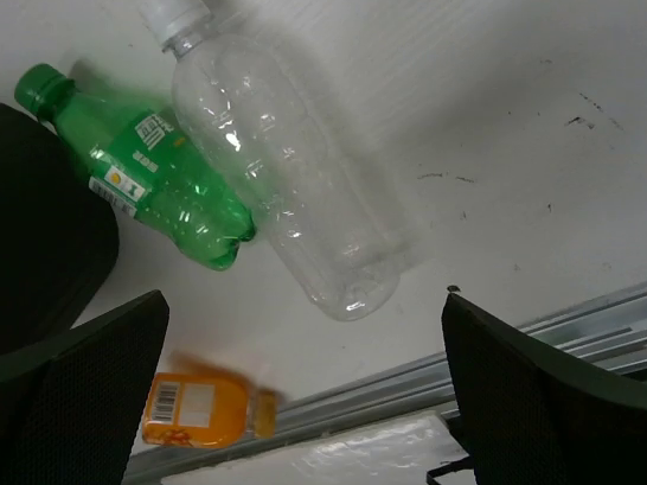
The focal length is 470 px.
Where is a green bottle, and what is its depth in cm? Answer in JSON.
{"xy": [141, 165], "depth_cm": 26.5}
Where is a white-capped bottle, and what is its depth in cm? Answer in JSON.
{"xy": [242, 112], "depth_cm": 23.8}
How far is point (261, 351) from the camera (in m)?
0.428
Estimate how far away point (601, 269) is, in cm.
30.7
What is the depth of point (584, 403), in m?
0.067
